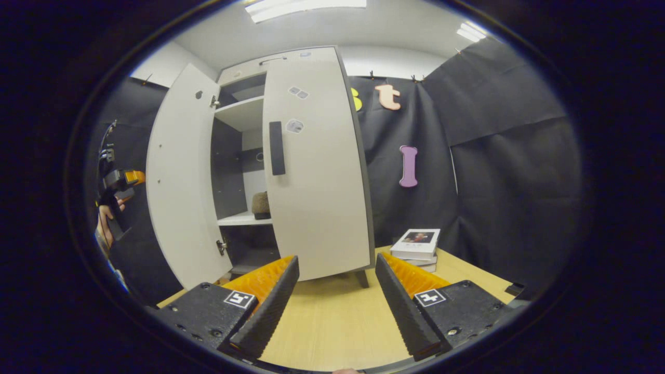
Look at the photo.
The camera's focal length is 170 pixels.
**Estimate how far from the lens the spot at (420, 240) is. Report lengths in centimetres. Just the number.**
62.4

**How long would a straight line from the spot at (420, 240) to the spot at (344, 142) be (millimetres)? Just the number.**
558

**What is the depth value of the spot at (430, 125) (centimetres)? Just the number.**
92.5

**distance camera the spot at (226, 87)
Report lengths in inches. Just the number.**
17.5

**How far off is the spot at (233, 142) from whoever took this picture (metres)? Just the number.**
0.613

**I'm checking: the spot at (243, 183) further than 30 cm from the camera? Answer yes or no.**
Yes

